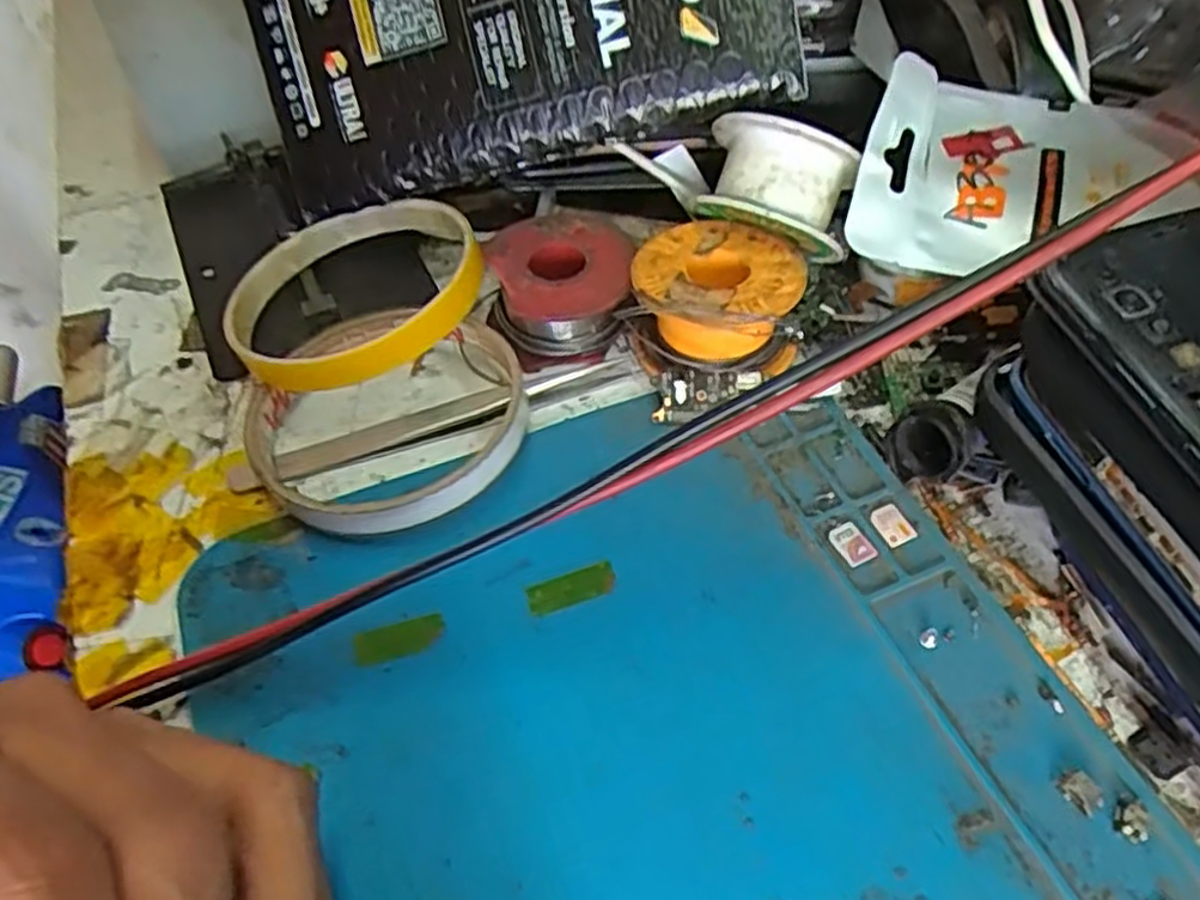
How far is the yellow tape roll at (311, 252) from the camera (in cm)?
26.9
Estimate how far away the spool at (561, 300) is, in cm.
28.1
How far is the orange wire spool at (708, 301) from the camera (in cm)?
27.1
